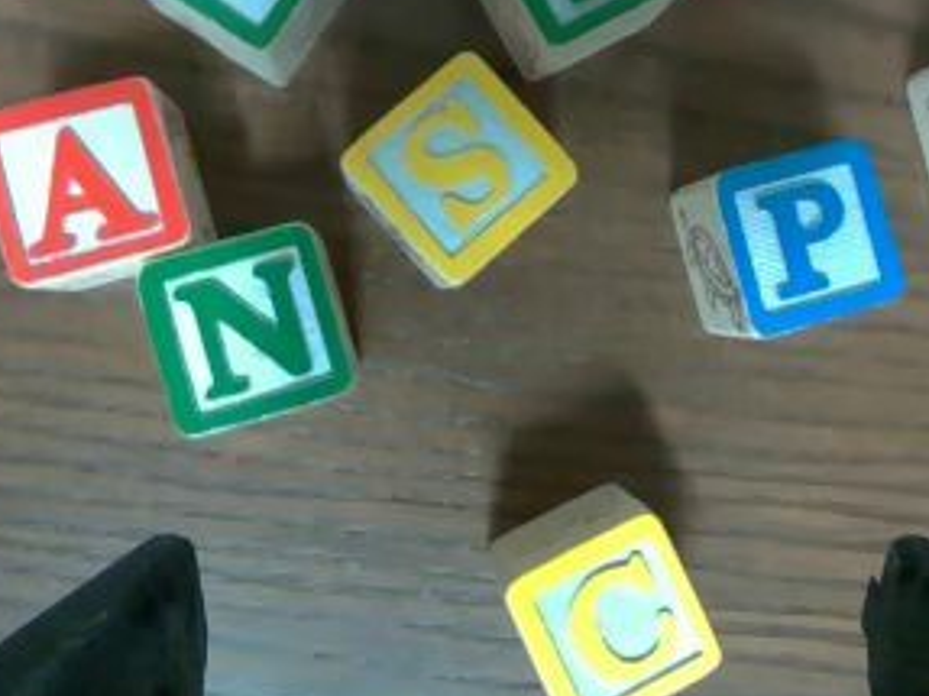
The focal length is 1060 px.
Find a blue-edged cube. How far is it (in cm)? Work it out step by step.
Pixel: (784, 221)
Edges: (687, 270), (884, 218)
Size in pixels = √((884 − 687)² + (270 − 218)²) = 204 px
Actual size ≈ 3.8 cm
Depth = focal length × actual size / size in pixels = 1060 × 3.8 / 204 = 19.7 cm
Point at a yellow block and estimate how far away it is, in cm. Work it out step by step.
Pixel: (461, 166)
Edges: (392, 229), (527, 108)
Size in pixels = √((527 − 392)² + (229 − 108)²) = 181 px
Actual size ≈ 3.1 cm
Depth = focal length × actual size / size in pixels = 1060 × 3.1 / 181 = 18.2 cm
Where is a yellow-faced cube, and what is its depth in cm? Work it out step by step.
Pixel: (603, 603)
Edges: (526, 646), (680, 570)
Size in pixels = √((680 − 526)² + (646 − 570)²) = 172 px
Actual size ≈ 2.9 cm
Depth = focal length × actual size / size in pixels = 1060 × 2.9 / 172 = 17.9 cm
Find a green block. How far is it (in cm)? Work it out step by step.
Pixel: (237, 296)
Edges: (155, 354), (339, 304)
Size in pixels = √((339 − 155)² + (354 − 304)²) = 191 px
Actual size ≈ 3.1 cm
Depth = focal length × actual size / size in pixels = 1060 × 3.1 / 191 = 17.2 cm
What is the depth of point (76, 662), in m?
0.075
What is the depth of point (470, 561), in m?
0.206
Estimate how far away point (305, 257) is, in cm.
17.5
